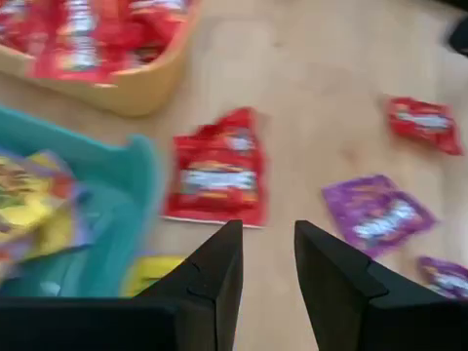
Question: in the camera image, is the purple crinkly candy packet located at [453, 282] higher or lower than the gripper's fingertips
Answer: lower

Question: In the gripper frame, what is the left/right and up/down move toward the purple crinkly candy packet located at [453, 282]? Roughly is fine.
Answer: right 0.16 m and down 0.12 m

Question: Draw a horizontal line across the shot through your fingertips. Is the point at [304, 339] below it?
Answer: yes

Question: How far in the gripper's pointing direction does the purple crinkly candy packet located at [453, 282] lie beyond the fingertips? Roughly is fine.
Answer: 0.12 m

